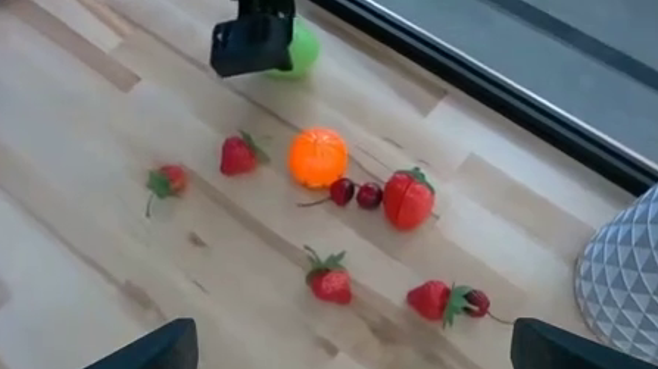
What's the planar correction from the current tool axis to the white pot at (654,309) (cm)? Shift 20.4 centimeters right and 8.5 centimeters down.
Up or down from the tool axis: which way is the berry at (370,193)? You'd move down.
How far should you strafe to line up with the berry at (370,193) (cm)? 3.0 centimeters right.
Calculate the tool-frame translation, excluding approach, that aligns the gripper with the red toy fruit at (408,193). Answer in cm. You'd move 5.8 centimeters right and 3.3 centimeters down.
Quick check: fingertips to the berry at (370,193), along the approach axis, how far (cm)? Looks like 30.9 centimeters.
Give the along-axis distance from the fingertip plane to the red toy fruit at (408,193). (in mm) Something like 285 millimeters.
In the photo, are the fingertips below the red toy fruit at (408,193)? Yes.
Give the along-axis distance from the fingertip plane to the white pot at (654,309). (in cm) It's 18.1 centimeters.
